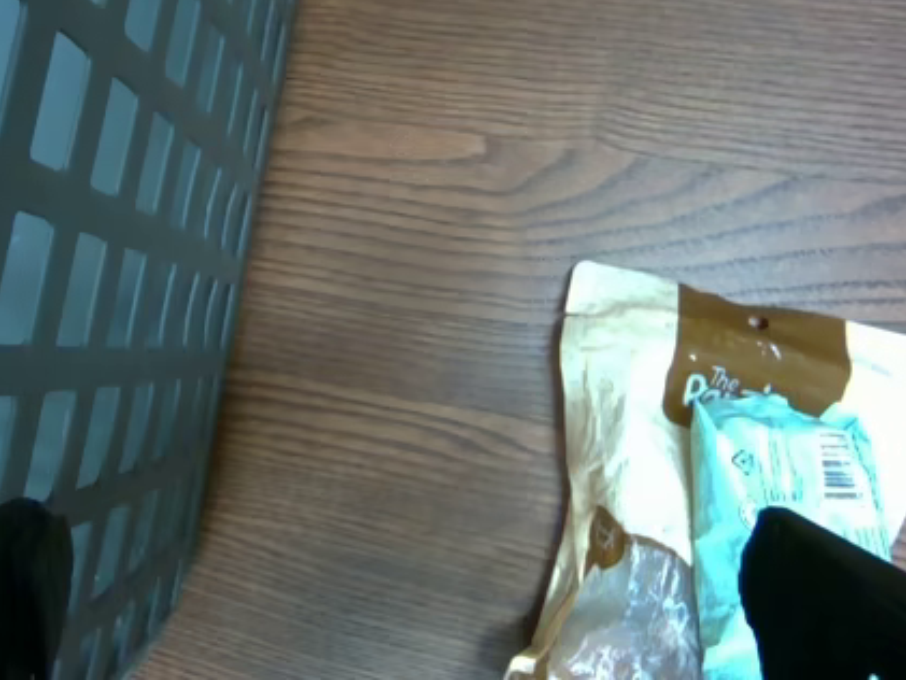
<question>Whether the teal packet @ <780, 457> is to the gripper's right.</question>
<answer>Yep</answer>
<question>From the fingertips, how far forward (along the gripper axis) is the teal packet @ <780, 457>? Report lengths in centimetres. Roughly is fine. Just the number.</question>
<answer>12</answer>
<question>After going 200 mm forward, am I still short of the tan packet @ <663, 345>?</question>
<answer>Nope</answer>
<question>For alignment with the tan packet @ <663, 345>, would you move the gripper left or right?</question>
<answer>right</answer>
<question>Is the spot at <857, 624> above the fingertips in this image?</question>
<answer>Nope</answer>
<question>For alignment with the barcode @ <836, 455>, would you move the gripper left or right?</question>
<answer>right</answer>
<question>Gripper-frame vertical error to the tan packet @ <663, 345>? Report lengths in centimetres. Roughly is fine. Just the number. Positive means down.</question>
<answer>7</answer>
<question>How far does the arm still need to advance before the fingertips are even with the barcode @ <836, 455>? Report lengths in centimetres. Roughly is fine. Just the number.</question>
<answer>13</answer>
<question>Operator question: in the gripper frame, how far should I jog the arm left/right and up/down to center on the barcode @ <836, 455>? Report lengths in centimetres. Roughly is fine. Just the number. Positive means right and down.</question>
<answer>[16, 9]</answer>
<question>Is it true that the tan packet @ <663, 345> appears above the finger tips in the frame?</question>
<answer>Yep</answer>
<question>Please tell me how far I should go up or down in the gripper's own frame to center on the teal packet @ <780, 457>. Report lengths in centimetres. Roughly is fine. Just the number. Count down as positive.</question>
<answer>9</answer>
